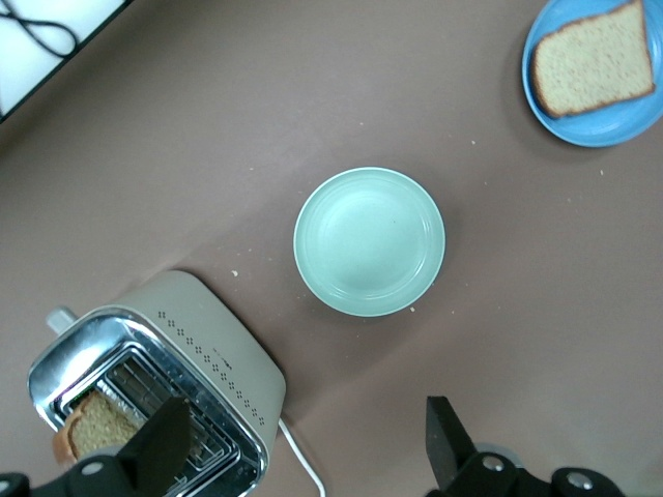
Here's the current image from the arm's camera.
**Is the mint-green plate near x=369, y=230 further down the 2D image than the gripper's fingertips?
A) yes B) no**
B

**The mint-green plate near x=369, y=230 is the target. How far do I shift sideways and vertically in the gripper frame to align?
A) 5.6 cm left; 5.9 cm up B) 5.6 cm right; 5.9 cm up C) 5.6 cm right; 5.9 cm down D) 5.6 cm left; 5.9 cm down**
B

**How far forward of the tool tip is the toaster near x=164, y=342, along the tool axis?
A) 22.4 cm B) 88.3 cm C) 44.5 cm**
A

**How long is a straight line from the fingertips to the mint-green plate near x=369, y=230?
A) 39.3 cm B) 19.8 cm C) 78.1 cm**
A

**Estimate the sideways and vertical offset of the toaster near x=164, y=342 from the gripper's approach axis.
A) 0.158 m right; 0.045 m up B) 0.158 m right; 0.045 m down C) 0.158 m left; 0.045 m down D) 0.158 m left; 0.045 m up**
C

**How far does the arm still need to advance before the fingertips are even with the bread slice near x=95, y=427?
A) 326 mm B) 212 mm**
B

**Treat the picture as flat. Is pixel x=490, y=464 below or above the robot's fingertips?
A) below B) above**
A

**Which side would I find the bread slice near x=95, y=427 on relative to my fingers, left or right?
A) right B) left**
B

